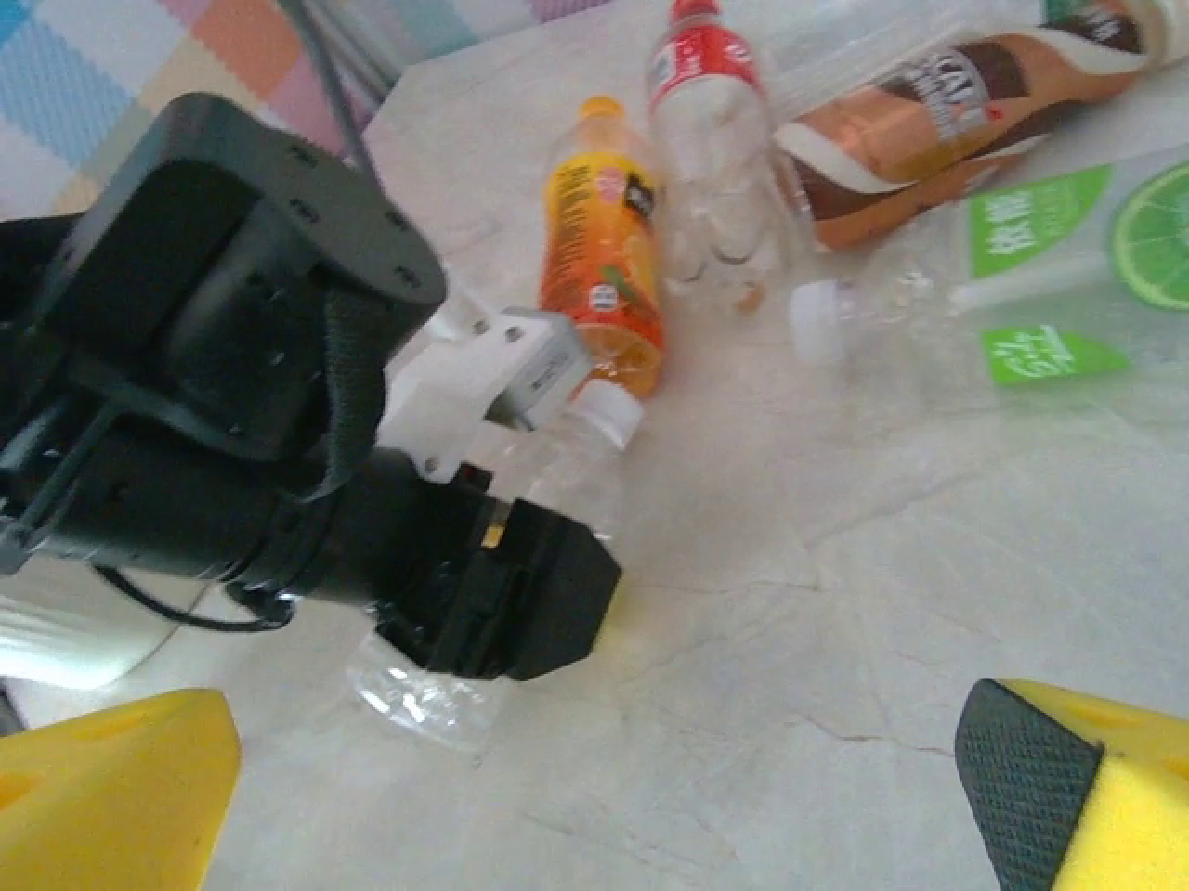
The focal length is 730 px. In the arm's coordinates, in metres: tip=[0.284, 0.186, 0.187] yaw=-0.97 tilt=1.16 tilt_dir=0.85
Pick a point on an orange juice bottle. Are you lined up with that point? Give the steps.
Orange juice bottle: pixel (601, 190)
Going straight down, the gripper lands at: (895, 863)
Error right in the image ≈ -0.058 m
Error up in the image ≈ 0.296 m
Image right, in the arm's axes = (cos(yaw), sin(yaw)) = (cos(-0.97), sin(-0.97)) = (0.565, -0.825)
Image up, in the arm's axes = (-sin(yaw), cos(yaw)) = (0.825, 0.565)
Move = error right × image right + error up × image up = -0.058 × (0.565, -0.825) + 0.296 × (0.825, 0.565) = (0.211, 0.215) m
New position = tip + move = (0.284, 0.186) + (0.211, 0.215) = (0.495, 0.401) m
Distance to move = √(0.211² + 0.215²) = 0.301 m
Lined up (within 0.02 m)? 0.301 ≥ 0.02, so no
